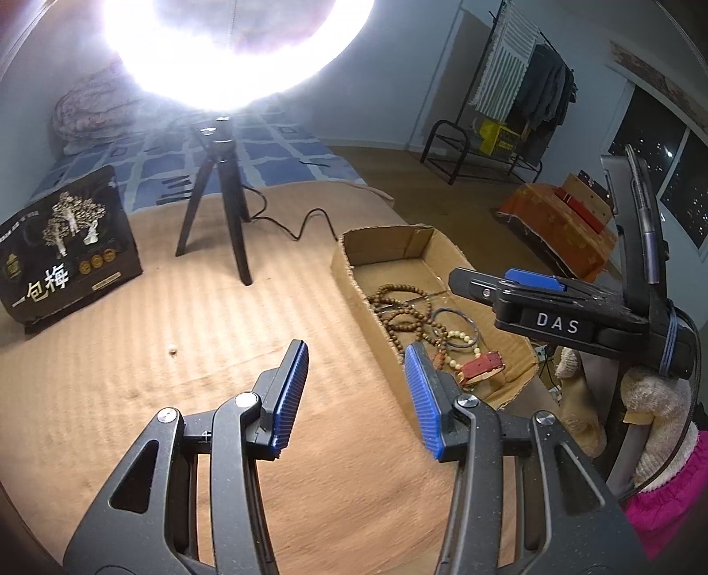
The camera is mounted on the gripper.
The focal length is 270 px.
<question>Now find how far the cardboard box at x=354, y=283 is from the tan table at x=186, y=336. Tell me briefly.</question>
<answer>About 7.7 inches apart.</answer>
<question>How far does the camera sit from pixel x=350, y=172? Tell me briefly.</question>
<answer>Pixel x=350, y=172 sits about 25.7 inches away.</answer>
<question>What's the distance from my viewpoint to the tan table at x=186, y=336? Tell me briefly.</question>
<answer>Roughly 10.0 inches.</answer>
